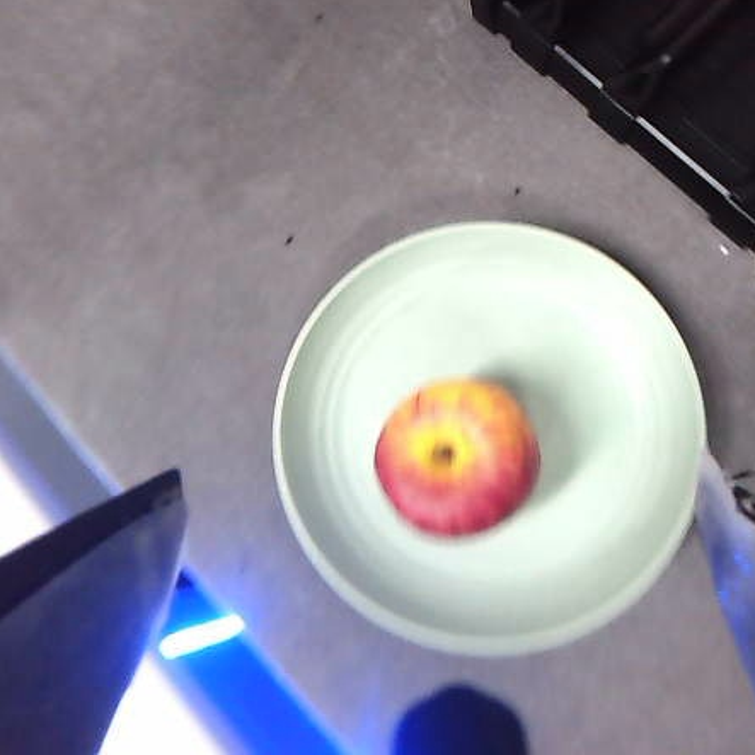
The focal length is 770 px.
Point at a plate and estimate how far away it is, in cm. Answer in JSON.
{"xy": [605, 363], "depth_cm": 37.0}
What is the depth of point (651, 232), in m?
0.382
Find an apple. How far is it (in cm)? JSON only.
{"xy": [459, 459], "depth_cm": 31.1}
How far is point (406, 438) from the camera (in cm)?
31.8
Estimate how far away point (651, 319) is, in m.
0.358
